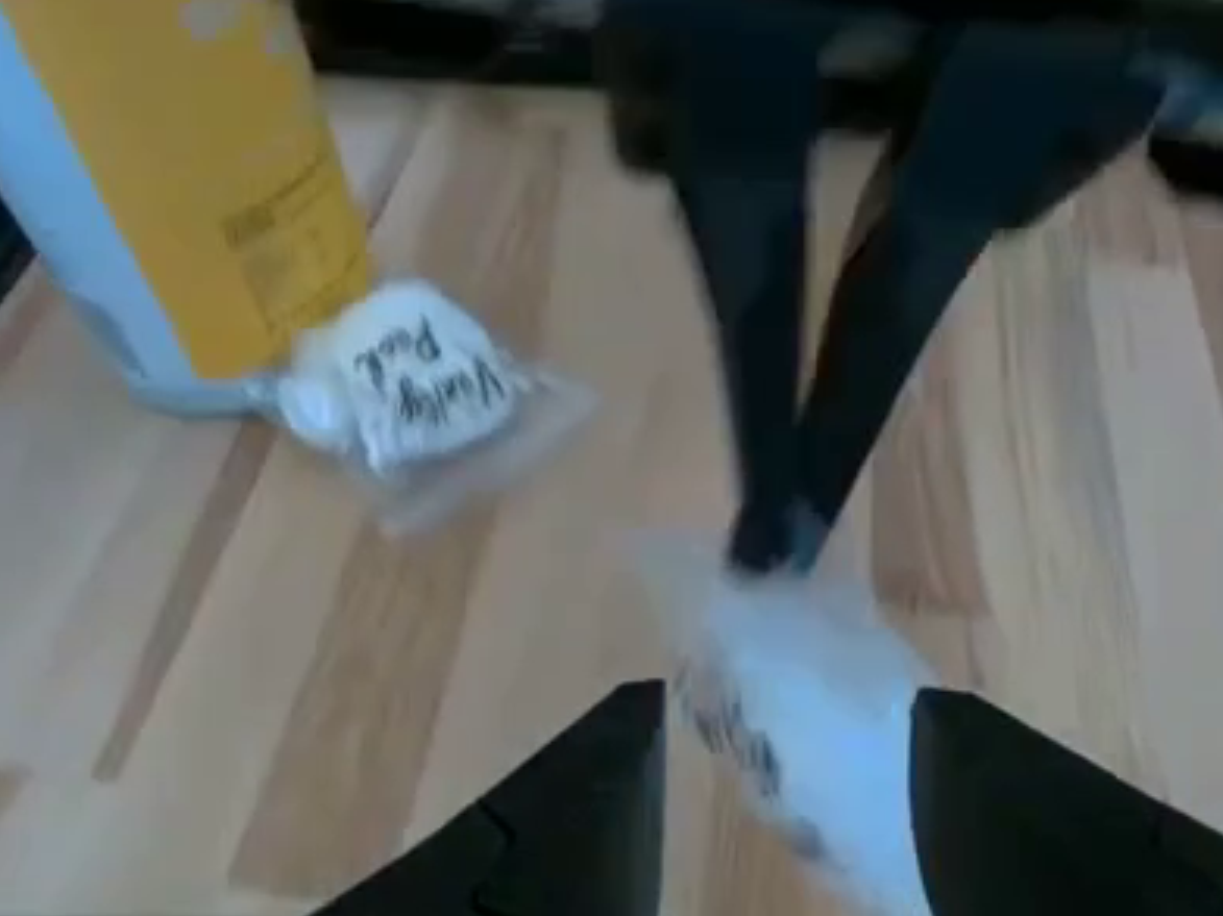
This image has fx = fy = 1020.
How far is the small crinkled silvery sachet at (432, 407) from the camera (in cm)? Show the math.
Physical size ≈ 8.6 cm
Edges: (338, 315), (511, 483)
Size in the image = √((511 − 338)² + (483 − 315)²) = 241 px
Depth = focal length × physical size ÷ size in the image = 1020 × 8.6 ÷ 241 = 36.4 cm
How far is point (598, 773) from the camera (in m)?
0.081
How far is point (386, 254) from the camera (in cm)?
44.2
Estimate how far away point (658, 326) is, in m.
0.414
